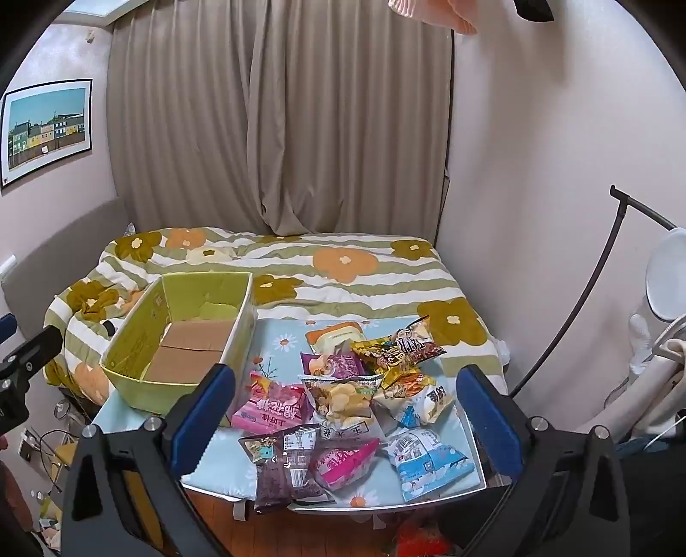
<question>The spot at 304,236 — depth, in inches? A rough figure will do. Return JSON.</question>
<answer>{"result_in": 58}</answer>
<question>What's the front-to-back distance from the spot at 556,287 to the spot at 333,197, relative to the camera, in inches? A rough figure will do. Return JSON.</question>
<answer>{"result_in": 34}</answer>
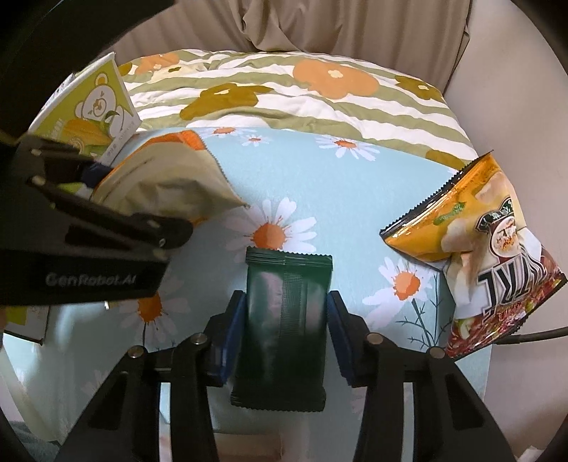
<question>The spot at 160,153 — depth, in inches? A rough figure will do. Return JSON.</question>
<answer>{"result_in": 4}</answer>
<question>What's the front-to-back distance from the spot at 218,282 to the spot at 212,150, relative to the camera, in inches? A rough figure will do. Return JSON.</question>
<answer>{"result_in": 2}</answer>
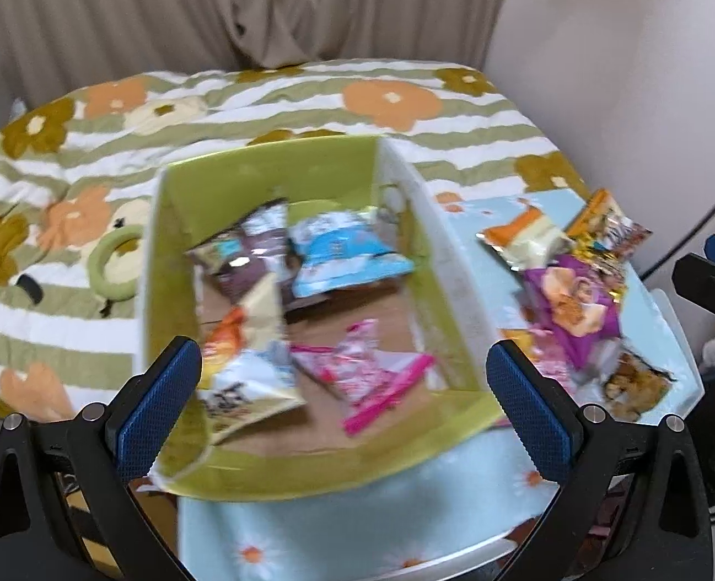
<question>The spot at 163,26 — depth, in inches? A rough figure will do. Return JSON.</question>
<answer>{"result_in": 32}</answer>
<question>What's the front-to-back distance from the spot at 513,199 to the spot at 443,188, relative to the camera, in inches? A rough figure will do. Return JSON.</question>
<answer>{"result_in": 10}</answer>
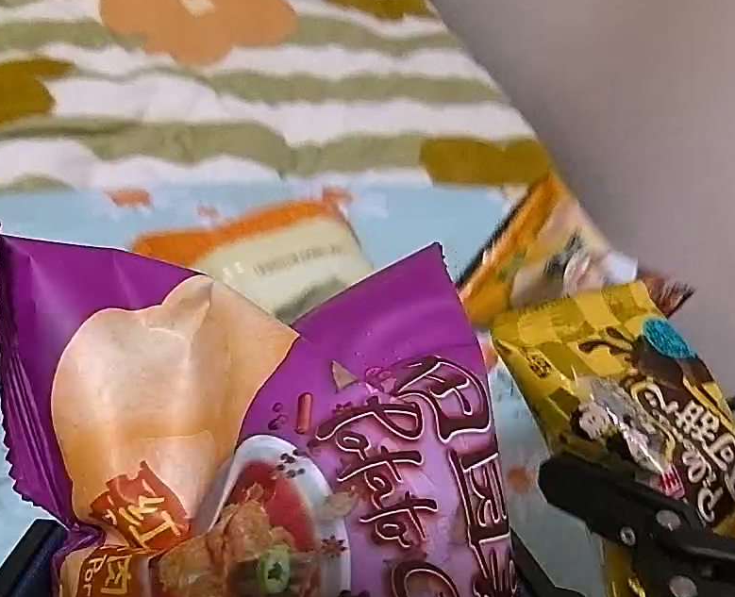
<question>The spot at 202,66 — depth, in inches? A rough figure will do. Return JSON.</question>
<answer>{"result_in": 29}</answer>
<question>What's the front-to-back distance from the spot at 609,358 to the spot at 720,223, relative to the camera, in inches? A rough figure will do. Return JSON.</question>
<answer>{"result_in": 21}</answer>
